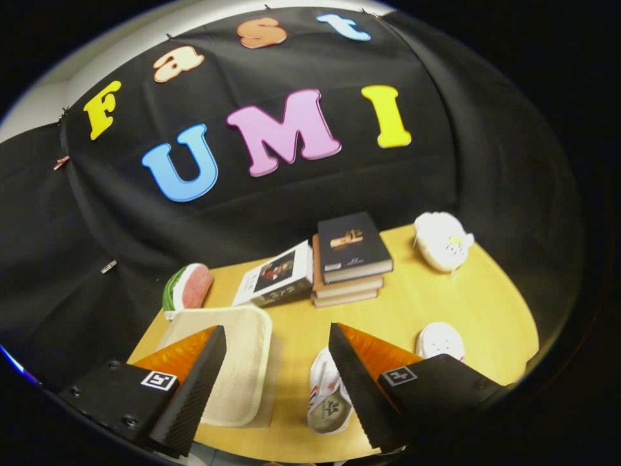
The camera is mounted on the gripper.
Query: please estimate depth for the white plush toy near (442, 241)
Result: roughly 0.499 meters
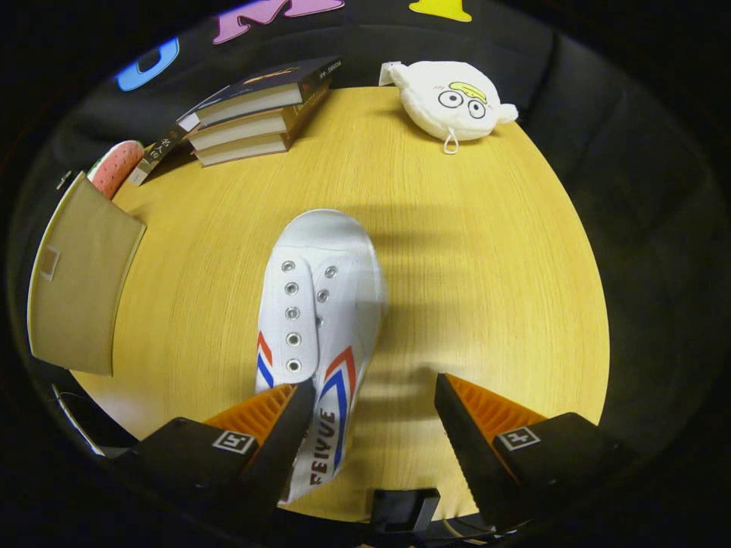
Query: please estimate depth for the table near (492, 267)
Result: roughly 0.193 meters
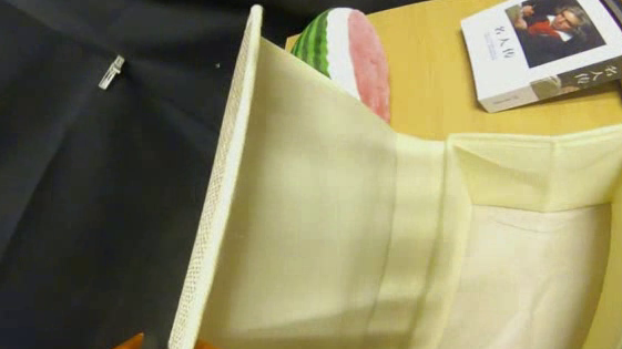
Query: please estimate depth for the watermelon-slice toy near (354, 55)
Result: roughly 0.504 meters
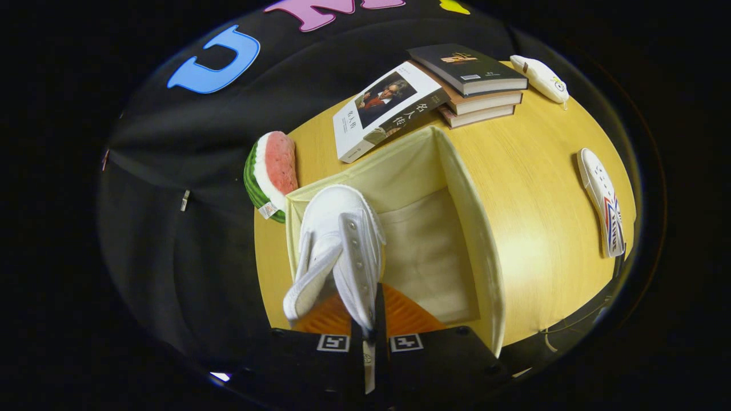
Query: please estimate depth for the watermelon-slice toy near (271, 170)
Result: roughly 0.387 meters
